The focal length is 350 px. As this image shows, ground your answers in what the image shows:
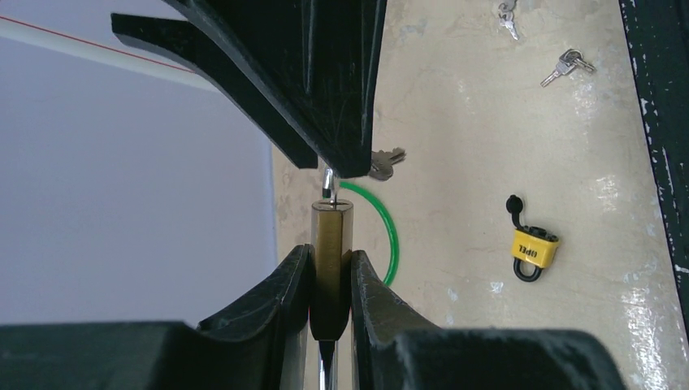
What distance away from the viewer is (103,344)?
0.032 m

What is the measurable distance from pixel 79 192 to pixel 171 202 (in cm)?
15.5

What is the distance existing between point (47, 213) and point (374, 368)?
0.745 meters

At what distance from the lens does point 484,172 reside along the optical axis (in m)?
0.485

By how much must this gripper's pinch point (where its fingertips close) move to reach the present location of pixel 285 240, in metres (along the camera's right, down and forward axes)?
(-0.143, 0.076, 0.672)

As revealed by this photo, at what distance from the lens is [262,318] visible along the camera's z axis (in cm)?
7.6

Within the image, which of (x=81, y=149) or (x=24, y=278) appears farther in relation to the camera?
(x=81, y=149)

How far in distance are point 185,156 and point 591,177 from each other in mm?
735

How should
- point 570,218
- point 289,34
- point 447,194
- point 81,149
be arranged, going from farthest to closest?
1. point 81,149
2. point 447,194
3. point 570,218
4. point 289,34

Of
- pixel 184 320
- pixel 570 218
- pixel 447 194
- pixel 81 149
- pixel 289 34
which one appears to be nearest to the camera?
pixel 289 34

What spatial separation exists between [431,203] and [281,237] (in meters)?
0.418

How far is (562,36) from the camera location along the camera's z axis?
0.421m

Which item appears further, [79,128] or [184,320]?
[184,320]

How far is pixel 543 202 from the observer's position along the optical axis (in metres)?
0.430

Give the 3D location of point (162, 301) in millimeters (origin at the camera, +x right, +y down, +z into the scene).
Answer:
(-371, 203, 684)

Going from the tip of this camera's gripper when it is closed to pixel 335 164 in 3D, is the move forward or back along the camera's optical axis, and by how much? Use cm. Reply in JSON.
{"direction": "back", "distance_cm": 2.4}

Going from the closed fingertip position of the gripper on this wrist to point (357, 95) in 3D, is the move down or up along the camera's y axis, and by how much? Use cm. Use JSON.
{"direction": "up", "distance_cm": 6.0}

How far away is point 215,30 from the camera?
0.336 ft

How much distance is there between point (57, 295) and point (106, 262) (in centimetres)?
8.3

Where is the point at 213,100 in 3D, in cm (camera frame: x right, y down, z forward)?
(-32.4, -23.1, 82.2)

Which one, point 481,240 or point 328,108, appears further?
point 481,240

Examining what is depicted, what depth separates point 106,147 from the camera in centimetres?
65.3

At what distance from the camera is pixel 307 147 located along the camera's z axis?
0.199m

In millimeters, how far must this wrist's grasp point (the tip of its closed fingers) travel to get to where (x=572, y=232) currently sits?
373

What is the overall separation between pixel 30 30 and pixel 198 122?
0.396m

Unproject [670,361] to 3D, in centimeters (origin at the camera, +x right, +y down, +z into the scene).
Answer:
(31.8, 16.2, 34.4)

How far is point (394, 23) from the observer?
608mm
